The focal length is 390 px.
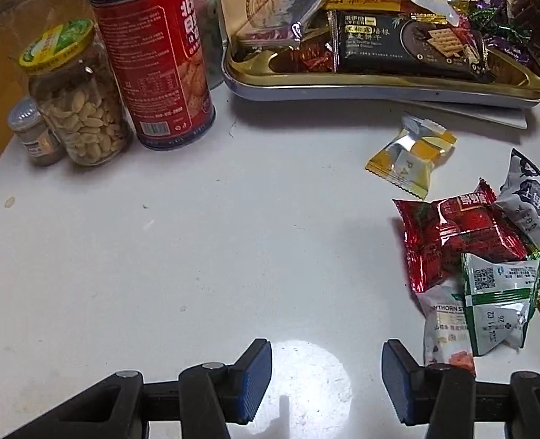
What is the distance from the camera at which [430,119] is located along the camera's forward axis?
0.329 meters

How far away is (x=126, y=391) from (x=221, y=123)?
0.937 feet

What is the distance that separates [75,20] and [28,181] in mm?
160

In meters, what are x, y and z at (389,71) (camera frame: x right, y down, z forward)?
(0.091, -0.119, 0.286)

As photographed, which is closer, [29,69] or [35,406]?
[35,406]

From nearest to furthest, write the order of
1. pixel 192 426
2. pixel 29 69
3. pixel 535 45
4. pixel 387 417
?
pixel 192 426
pixel 387 417
pixel 29 69
pixel 535 45

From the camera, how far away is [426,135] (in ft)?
0.974

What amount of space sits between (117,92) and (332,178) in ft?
0.635

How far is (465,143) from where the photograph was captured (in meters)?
0.310

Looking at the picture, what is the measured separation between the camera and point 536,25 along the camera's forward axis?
317 mm

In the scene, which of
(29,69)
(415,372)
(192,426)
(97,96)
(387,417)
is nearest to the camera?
(192,426)

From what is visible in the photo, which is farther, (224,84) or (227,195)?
(224,84)

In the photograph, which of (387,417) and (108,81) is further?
(108,81)

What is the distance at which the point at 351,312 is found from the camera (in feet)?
0.767

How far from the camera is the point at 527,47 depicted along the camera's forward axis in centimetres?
31.5

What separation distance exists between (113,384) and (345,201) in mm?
221

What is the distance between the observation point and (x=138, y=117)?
307mm

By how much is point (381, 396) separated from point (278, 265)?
10.6cm

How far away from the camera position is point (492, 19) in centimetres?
33.3

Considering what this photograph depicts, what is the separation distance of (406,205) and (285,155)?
10.9 centimetres

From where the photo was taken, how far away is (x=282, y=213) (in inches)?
11.07

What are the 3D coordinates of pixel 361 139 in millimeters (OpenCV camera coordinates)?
(75, -68, 319)

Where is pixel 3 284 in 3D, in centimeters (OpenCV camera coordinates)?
(-22.6, 4.7, 27.1)
